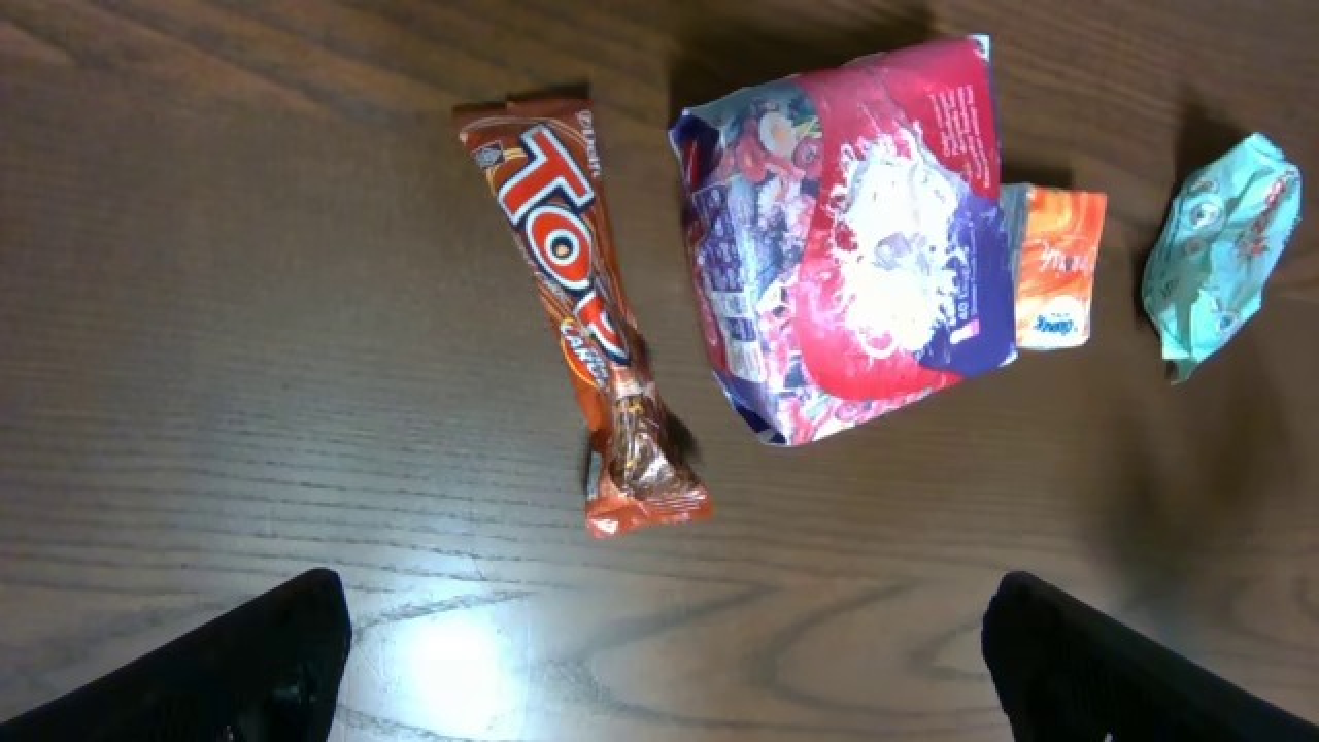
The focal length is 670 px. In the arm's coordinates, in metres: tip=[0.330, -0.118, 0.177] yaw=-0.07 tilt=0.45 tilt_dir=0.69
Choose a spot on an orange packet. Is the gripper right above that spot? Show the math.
Orange packet: pixel (528, 141)
Spot straight below the gripper: (510, 388)
Gap right in the picture ≈ 0.005 m
Gap up in the picture ≈ 0.093 m
Picture right, in the arm's axes = (cos(yaw), sin(yaw)) = (cos(-0.07), sin(-0.07)) = (0.998, -0.070)
Picture up, in the arm's axes = (-sin(yaw), cos(yaw)) = (0.070, 0.998)
Move = gap right × picture right + gap up × picture up = 0.005 × (0.998, -0.070) + 0.093 × (0.070, 0.998) = (0.011, 0.092) m
Target = tip + move = (0.330, -0.118) + (0.011, 0.092) = (0.341, -0.026) m
Distance to move = √(0.011² + 0.092²) = 0.093 m
Lined up (within 0.02 m)? 0.093 ≥ 0.02, so no
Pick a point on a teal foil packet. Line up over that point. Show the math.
Teal foil packet: pixel (1233, 217)
Spot straight below the gripper: (510, 388)
Gap right in the picture ≈ 0.353 m
Gap up in the picture ≈ 0.078 m
Picture right, in the arm's axes = (cos(yaw), sin(yaw)) = (cos(-0.07), sin(-0.07)) = (0.998, -0.070)
Picture up, in the arm's axes = (-sin(yaw), cos(yaw)) = (0.070, 0.998)
Move = gap right × picture right + gap up × picture up = 0.353 × (0.998, -0.070) + 0.078 × (0.070, 0.998) = (0.358, 0.053) m
Target = tip + move = (0.330, -0.118) + (0.358, 0.053) = (0.688, -0.065) m
Distance to move = √(0.358² + 0.053²) = 0.362 m
Lined up to begin with (within 0.02 m)? 0.362 ≥ 0.02, so no
